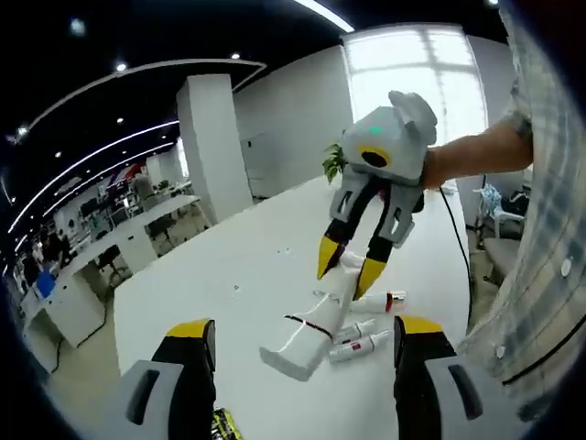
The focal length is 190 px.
Compute the depth of the white tube at (310, 335) in camera coordinates. Measure in centimetres. No need to be exact. Digits only.
12

What's the depth of the surface at (217, 236) in this frame (centimetres)? No need to be exact. Digits only.
90

Given the surface at (316, 78) and the surface at (265, 280), return the one closer to the camera.
surface at (265, 280)

Looking at this photo, what's the depth of the surface at (420, 343) (centimetres)? No need to be exact. Digits only.
7

Compute the norm of the vector from the surface at (265, 280) to the white tube at (310, 335). Measure in centimetres. No need to be exact. Digits only.
45

Depth estimate for the surface at (413, 179), please. Measure in centimetres. No need to be exact. Digits only.
15

